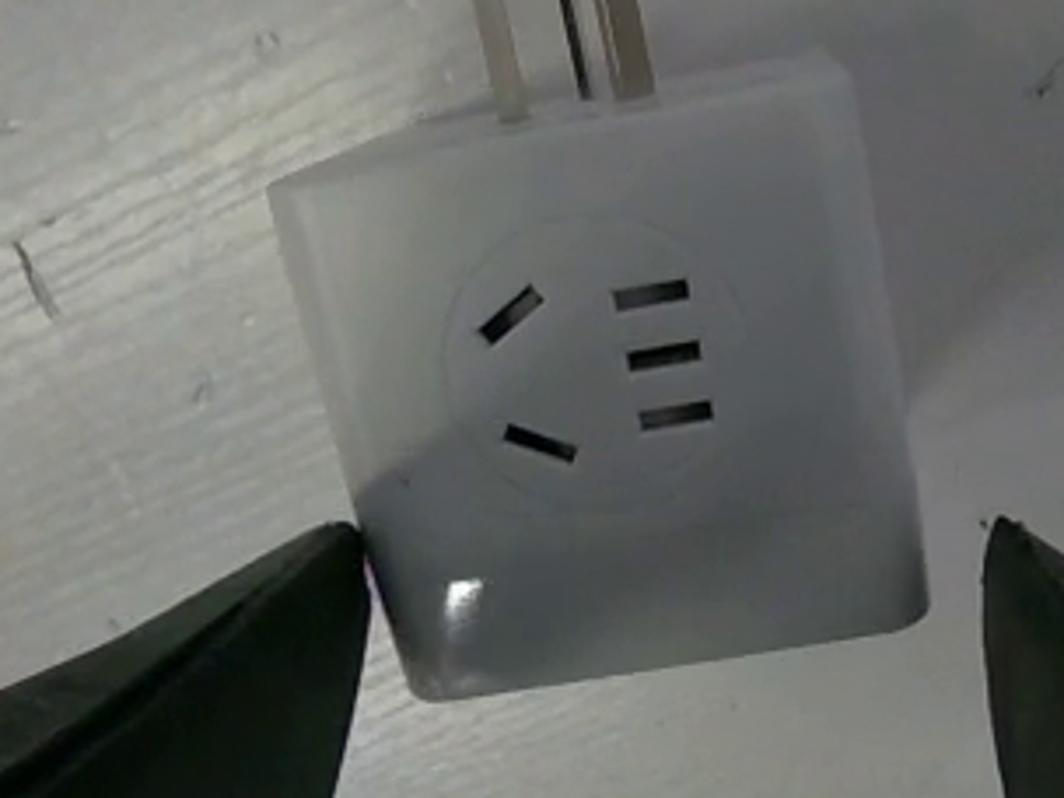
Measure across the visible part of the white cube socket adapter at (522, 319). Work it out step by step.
Real size ≈ 5.6 cm
Edges: (318, 353), (881, 261)
Apparent size = √((881 - 318)² + (353 - 261)²) = 570 px
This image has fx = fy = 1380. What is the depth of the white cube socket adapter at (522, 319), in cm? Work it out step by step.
Distance from the camera = focal length × real size / apparent size = 1380 × 5.6 / 570 = 13.6 cm
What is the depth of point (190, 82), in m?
0.19
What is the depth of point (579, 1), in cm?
18.2
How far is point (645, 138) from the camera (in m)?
0.13
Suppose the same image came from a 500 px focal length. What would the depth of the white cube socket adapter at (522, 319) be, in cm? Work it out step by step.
Distance from the camera = focal length × real size / apparent size = 500 × 5.6 / 570 = 4.9 cm
